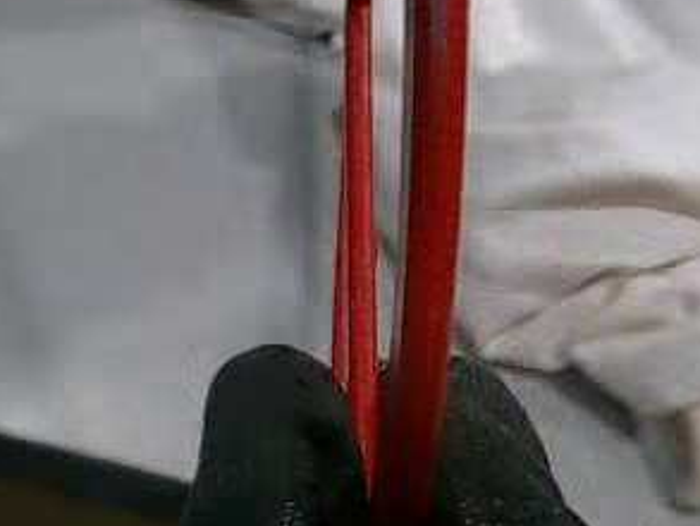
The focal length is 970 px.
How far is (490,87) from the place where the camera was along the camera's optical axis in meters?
0.287

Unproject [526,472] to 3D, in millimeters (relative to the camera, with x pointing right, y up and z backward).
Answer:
(13, -15, -70)

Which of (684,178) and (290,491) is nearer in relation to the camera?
(290,491)

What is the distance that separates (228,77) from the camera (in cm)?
31.5

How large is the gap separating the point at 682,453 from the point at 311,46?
7.62 inches

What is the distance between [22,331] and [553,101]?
144mm

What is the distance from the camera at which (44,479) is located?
0.642ft

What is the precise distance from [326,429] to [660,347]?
160 mm

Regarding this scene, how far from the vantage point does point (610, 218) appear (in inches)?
9.33

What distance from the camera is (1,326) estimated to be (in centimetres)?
21.6

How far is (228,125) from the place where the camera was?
0.293m

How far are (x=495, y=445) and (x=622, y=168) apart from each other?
0.171m

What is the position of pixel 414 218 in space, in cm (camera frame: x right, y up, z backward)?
(0.4, 0.3, -6.3)

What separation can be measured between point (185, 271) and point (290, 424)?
0.172 meters

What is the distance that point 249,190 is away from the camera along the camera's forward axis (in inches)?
10.58

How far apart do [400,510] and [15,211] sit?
0.672 feet

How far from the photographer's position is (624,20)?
30.5cm

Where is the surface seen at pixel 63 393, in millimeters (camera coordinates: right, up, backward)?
(-61, -28, -203)

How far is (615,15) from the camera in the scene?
1.006 ft

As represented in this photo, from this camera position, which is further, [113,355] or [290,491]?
[113,355]
